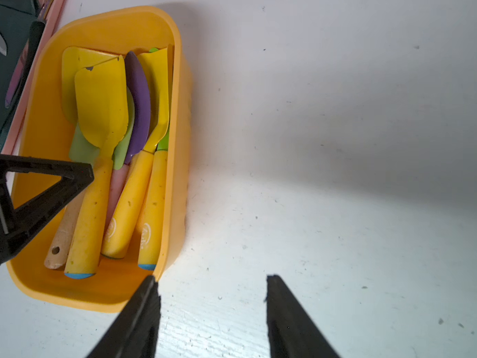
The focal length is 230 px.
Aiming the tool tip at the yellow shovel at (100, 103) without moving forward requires 0.113 m left and 0.025 m up.
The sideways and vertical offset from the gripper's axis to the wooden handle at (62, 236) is 0.141 m left and 0.077 m down.
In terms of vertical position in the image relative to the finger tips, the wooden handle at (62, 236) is further up.
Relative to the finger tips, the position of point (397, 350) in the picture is lower.
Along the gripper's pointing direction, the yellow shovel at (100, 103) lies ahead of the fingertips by 0.173 m.
